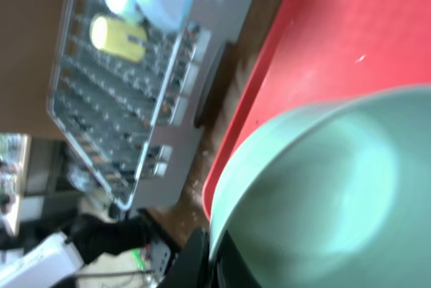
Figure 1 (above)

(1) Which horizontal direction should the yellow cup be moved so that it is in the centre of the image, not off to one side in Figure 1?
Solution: Right
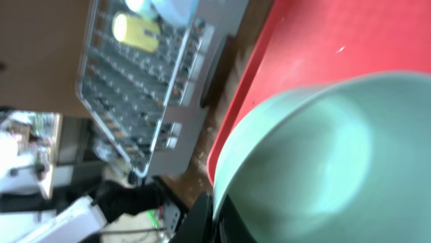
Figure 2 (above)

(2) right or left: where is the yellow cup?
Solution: Left
